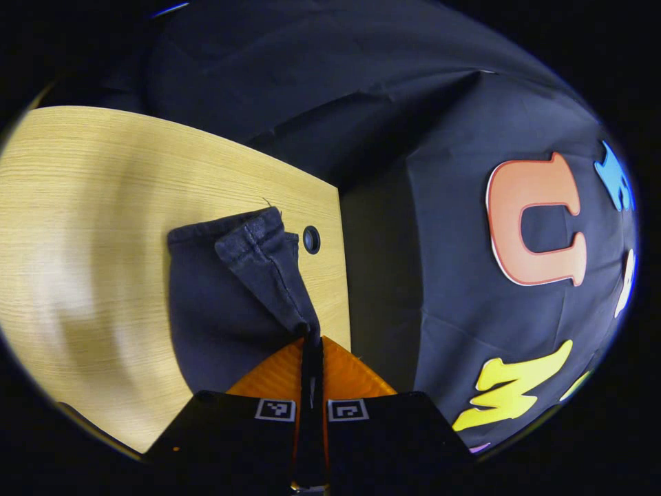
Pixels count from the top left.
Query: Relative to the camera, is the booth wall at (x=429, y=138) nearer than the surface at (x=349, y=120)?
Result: Yes
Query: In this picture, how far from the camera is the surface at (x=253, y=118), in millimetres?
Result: 436 mm
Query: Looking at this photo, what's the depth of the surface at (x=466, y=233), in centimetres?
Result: 34.1 cm
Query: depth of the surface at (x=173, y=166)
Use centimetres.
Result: 16.7 cm
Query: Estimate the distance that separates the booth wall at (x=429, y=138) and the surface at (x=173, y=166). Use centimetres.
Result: 43.3 cm
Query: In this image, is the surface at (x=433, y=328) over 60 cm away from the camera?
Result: No
